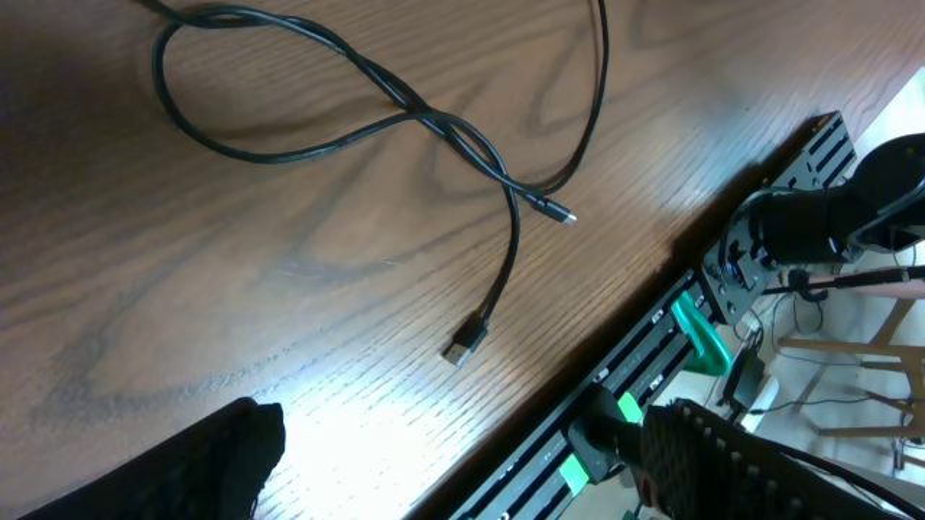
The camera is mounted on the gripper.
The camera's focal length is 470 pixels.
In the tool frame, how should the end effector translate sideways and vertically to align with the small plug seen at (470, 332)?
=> To line the gripper up with the small plug seen at (470, 332) in its own frame, it should move 3 millimeters right and 104 millimeters down.
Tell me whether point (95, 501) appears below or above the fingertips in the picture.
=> Point (95, 501) appears below the fingertips in the picture.
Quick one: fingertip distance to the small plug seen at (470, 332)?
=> The distance separating the small plug seen at (470, 332) from the fingertips is 209 millimeters.
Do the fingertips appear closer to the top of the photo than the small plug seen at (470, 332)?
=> No.
